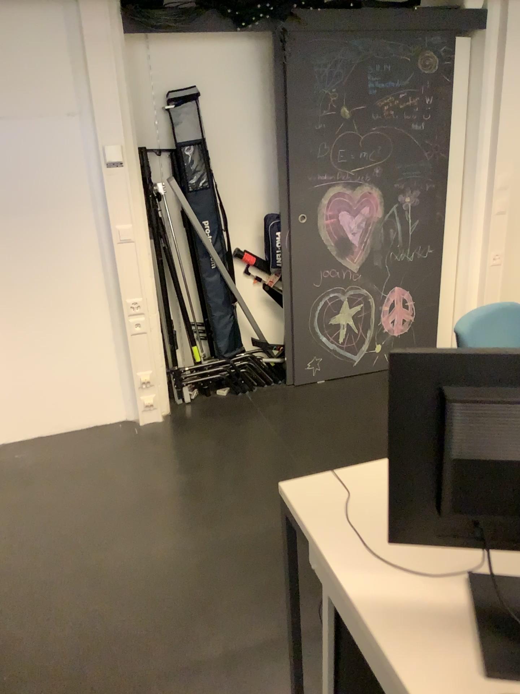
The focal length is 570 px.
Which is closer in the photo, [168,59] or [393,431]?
[393,431]

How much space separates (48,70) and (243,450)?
6.77ft

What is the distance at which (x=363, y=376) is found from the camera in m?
3.77

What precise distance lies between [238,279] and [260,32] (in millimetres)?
1412

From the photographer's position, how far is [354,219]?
343cm

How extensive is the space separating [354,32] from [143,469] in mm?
2537

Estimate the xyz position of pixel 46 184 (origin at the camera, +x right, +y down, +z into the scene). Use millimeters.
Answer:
(-1050, -765, 2838)

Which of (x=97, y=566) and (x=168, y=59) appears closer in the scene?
(x=97, y=566)

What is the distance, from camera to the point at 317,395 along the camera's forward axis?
11.6 ft

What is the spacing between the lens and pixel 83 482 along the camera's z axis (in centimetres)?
276

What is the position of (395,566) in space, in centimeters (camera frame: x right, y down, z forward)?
(27, 44, 112)

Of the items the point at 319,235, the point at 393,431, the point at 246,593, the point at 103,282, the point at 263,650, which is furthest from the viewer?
the point at 319,235

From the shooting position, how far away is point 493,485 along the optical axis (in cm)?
89

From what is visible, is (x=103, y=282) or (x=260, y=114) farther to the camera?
(x=260, y=114)

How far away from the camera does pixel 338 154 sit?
129 inches

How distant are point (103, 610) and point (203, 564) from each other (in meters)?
0.39

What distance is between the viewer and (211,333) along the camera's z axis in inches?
141

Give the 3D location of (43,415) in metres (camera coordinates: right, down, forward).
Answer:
(-1.20, 0.42, 3.21)

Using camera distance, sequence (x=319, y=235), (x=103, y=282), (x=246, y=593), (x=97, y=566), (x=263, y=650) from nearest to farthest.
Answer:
1. (x=263, y=650)
2. (x=246, y=593)
3. (x=97, y=566)
4. (x=103, y=282)
5. (x=319, y=235)

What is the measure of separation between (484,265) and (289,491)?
2.85 metres

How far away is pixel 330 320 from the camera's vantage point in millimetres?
3594

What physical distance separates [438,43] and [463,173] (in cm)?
75

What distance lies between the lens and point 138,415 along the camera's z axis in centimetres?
334
